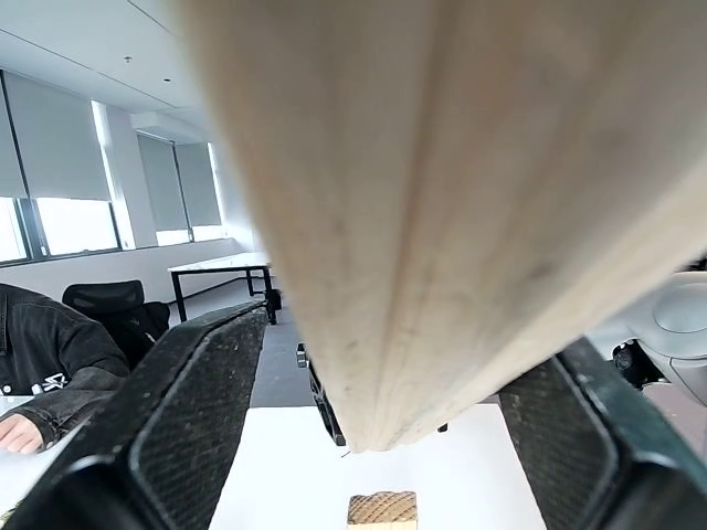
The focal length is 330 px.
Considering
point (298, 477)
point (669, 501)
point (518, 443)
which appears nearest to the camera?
point (669, 501)

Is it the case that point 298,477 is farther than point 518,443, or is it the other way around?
point 298,477

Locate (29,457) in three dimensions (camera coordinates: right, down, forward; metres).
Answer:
(-0.607, 0.311, 0.595)

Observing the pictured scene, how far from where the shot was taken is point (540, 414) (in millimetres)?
67

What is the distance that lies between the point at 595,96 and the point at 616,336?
304mm

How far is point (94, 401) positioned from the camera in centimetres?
71.4

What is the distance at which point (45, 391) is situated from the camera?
2.666 feet

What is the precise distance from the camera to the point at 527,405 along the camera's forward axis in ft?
0.236

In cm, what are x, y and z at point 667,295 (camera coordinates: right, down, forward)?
(22.0, 0.7, 24.2)

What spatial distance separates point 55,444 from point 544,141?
0.892 metres

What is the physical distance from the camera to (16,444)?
58.3cm

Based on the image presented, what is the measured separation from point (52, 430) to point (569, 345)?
2.855ft

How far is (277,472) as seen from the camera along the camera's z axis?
1.692 feet

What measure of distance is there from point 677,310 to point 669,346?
0.084 feet

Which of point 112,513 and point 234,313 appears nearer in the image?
point 112,513

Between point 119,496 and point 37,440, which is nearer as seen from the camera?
point 119,496

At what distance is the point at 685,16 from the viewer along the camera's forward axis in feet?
0.149

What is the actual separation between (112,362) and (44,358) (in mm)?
160

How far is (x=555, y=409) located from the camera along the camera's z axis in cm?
6.2

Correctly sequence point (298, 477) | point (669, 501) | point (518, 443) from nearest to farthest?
point (669, 501)
point (518, 443)
point (298, 477)

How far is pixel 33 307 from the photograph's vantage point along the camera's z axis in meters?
0.836

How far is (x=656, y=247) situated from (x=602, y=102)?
0.025 metres

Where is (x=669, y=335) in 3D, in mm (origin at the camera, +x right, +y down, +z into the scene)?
(217, 35, 236)
